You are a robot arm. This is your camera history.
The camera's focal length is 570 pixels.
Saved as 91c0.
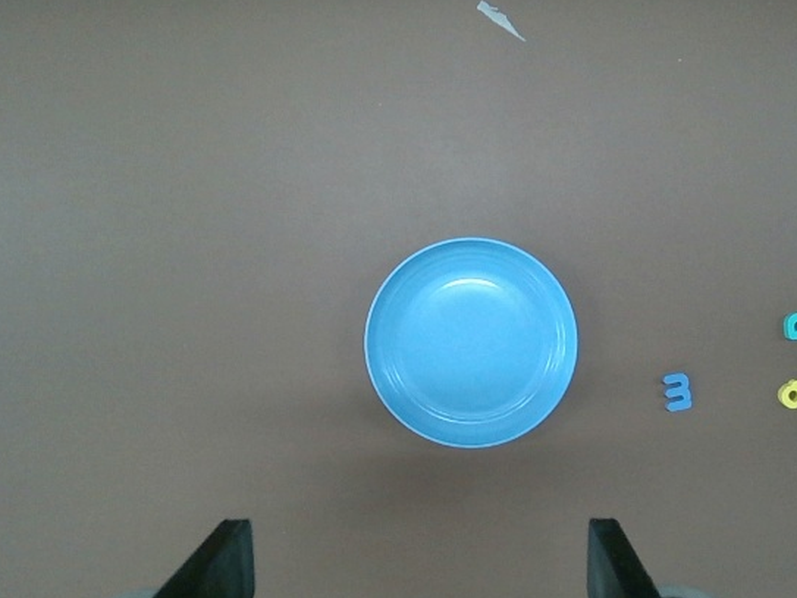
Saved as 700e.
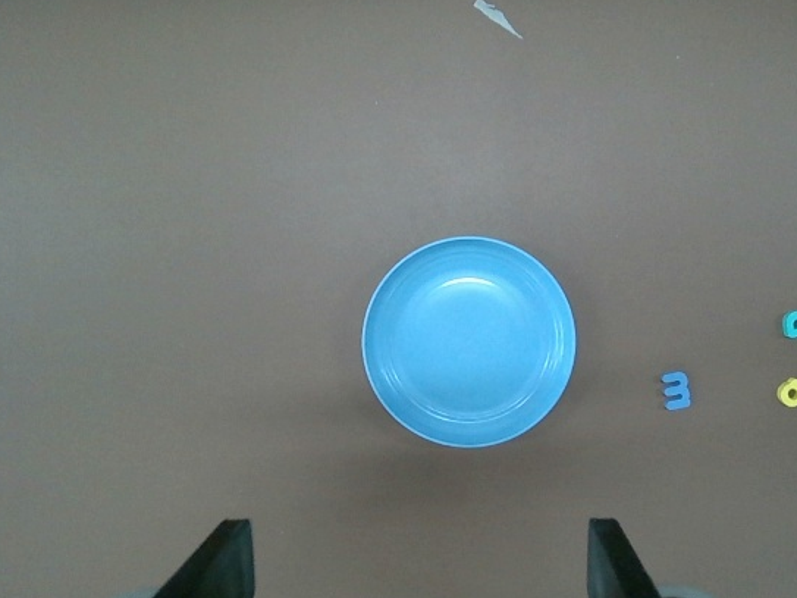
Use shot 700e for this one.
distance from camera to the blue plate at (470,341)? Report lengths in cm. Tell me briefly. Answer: Roughly 55.0 centimetres from the viewpoint.
